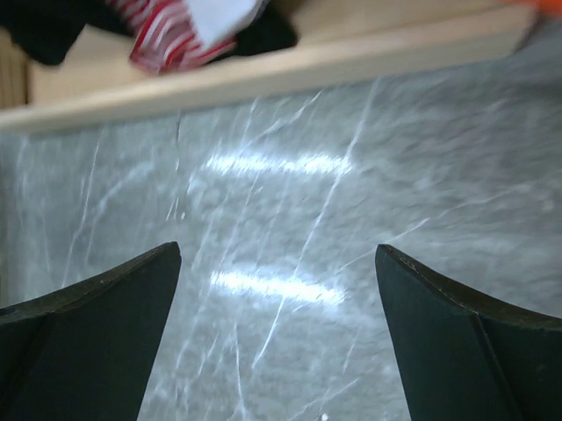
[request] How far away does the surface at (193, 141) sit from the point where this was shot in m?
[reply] Maybe 0.366 m.
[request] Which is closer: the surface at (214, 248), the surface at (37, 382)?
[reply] It looks like the surface at (37, 382) is nearer.
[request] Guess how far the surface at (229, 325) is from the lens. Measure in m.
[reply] The depth is 0.357 m.
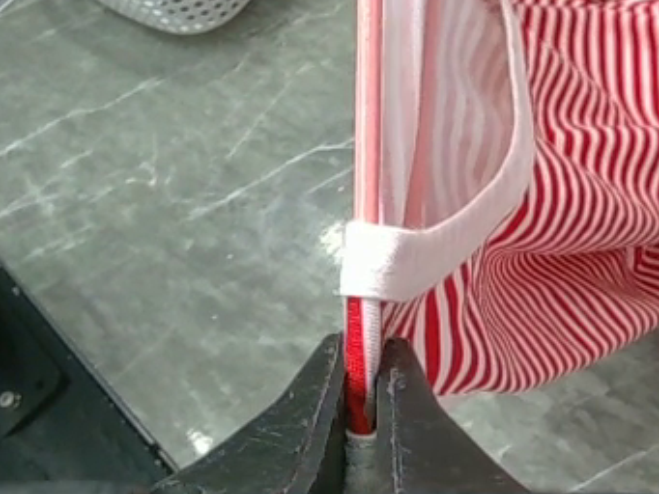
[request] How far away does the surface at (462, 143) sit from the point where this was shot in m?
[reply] Maybe 0.152 m.
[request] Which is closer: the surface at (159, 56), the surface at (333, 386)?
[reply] It looks like the surface at (333, 386) is nearer.
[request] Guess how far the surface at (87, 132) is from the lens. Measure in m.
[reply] The depth is 0.618 m.
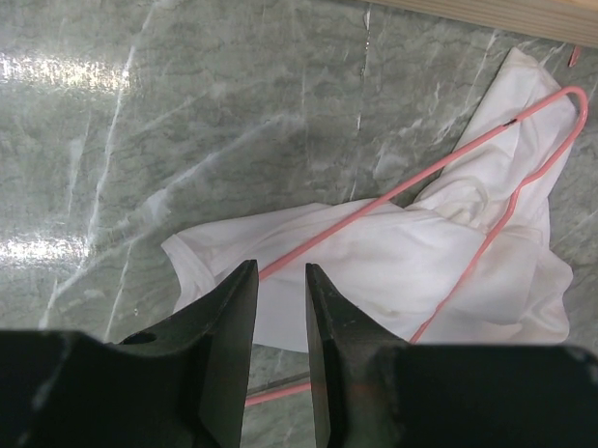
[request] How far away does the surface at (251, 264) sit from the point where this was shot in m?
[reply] Maybe 0.139 m.
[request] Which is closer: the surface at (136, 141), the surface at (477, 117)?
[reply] It looks like the surface at (136, 141) is nearer.
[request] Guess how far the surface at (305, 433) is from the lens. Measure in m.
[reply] The depth is 0.267 m.
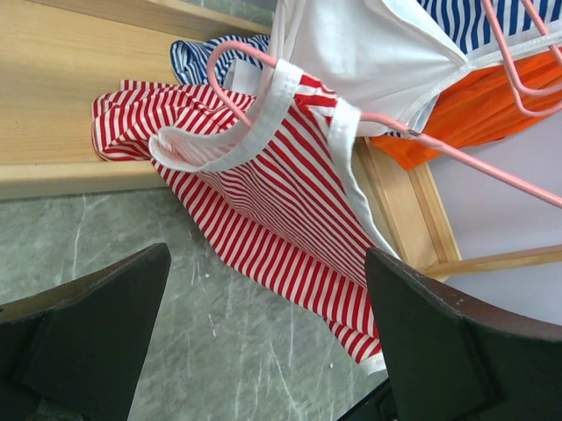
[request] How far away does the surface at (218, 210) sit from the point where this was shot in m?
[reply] Maybe 0.354 m.
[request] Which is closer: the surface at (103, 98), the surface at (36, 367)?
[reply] It looks like the surface at (36, 367) is nearer.
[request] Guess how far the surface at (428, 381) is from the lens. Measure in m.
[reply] The depth is 0.084 m.
